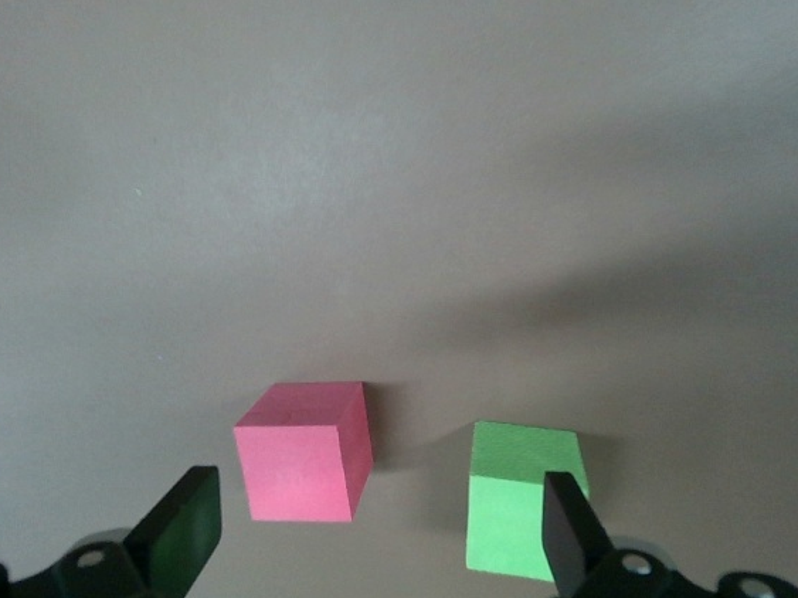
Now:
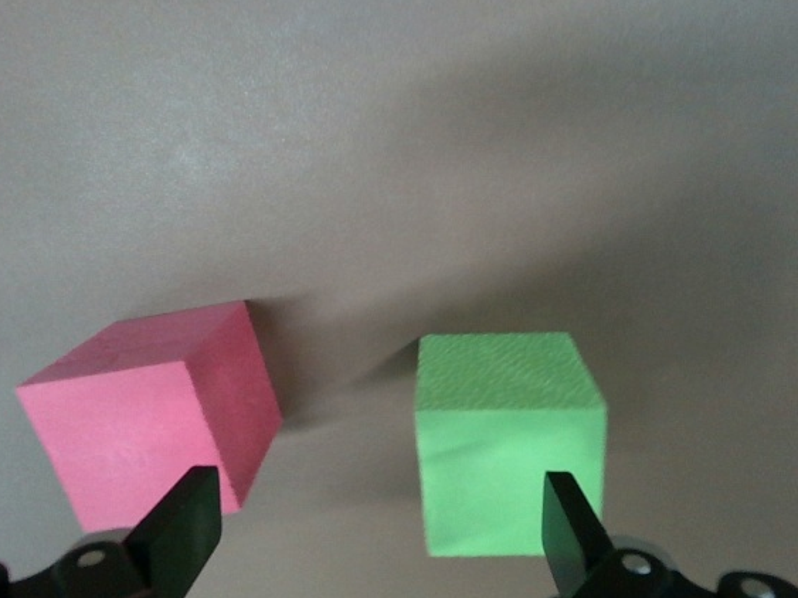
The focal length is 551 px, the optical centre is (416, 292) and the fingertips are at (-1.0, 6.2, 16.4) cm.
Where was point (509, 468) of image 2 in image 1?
[524, 518]
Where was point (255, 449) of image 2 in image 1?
[360, 482]
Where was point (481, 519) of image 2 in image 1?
[503, 549]
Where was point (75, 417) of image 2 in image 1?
[264, 449]
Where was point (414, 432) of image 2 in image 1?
[464, 484]
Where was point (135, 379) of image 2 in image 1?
[304, 432]
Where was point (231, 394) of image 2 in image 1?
[352, 445]
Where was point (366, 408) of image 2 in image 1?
[433, 464]
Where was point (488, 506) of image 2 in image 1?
[508, 541]
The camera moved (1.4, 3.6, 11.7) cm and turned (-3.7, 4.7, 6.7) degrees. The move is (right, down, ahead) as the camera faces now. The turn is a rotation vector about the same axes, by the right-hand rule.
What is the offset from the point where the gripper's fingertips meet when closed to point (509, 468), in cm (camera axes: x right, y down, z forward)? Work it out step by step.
In image 1: (524, 518)
Lens distortion: small, but there's too little parallax to triangulate reliably
Estimated depth ≈ 18.0 cm
Right of the camera = (x - centre x) · depth / focal length = (509 - 416) · 18.0 / 551 = 3.0 cm
Down from the camera = (y - centre y) · depth / focal length = (468 - 292) · 18.0 / 551 = 5.7 cm
Offset = (right, down, depth) - fingertips = (3.0, 5.7, 18.0) - (-1.0, 6.2, 16.4) = (4.0, -0.5, 1.6) cm
Would the fingertips close on that exact spot? no
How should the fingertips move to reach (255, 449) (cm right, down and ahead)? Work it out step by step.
In image 1: (360, 482)
Lens distortion: small
Without the rotation = (360, 482) rotated by (3.7, -4.7, -6.7) degrees = (336, 452)
Shift in x = 336 - 255 = 81 px
Pixels from centre = 336 - 416 = -80 px
Depth = (focal length · move right - pixels from centre · move ahead) / shift = (551 · 1.4 - (-80) · 11.7) / 81 = (771.4 - (-936)) / 81 = 1707.4 / 81 = 21.1 cm
Right of the camera = (x - centre x) · depth / focal length = (255 - 416) · 21.1 / 551 = -6.2 cm
Down from the camera = (y - centre y) · depth / focal length = (449 - 292) · 21.1 / 551 = 6.0 cm
Offset = (right, down, depth) - fingertips = (-6.2, 6.0, 21.1) - (-1.0, 6.2, 16.4) = (-5.2, -0.2, 4.7) cm
Would the fingertips close on that exact spot? no
